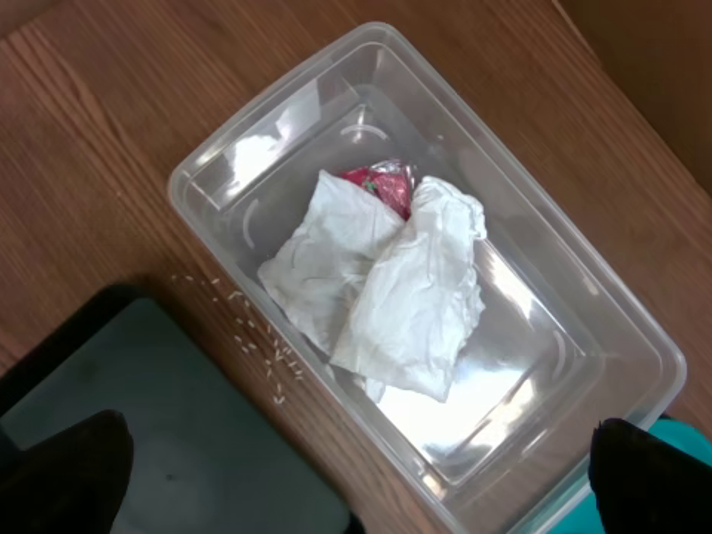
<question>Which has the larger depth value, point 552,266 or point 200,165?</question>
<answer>Point 552,266</answer>
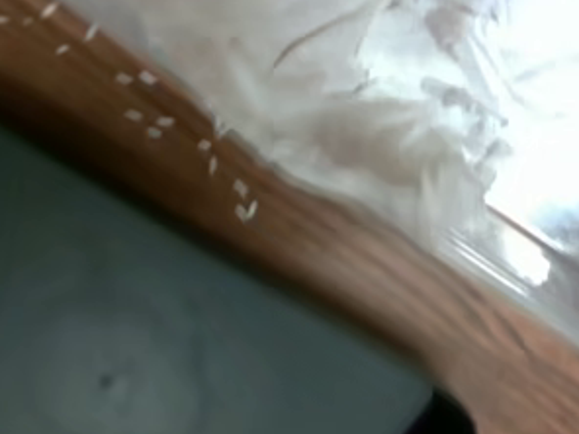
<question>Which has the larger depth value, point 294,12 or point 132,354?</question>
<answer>Point 132,354</answer>
